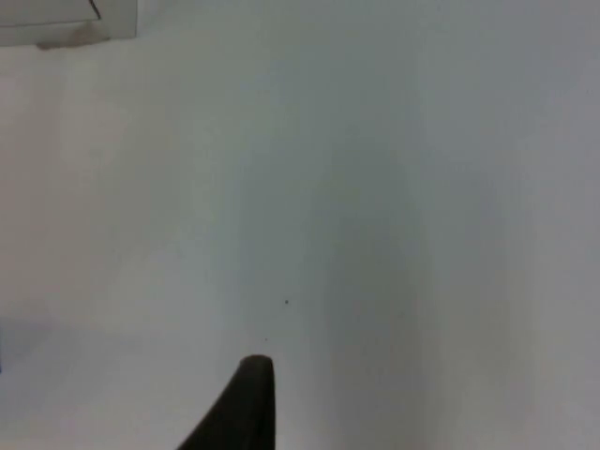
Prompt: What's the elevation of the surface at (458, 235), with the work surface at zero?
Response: approximately 0cm

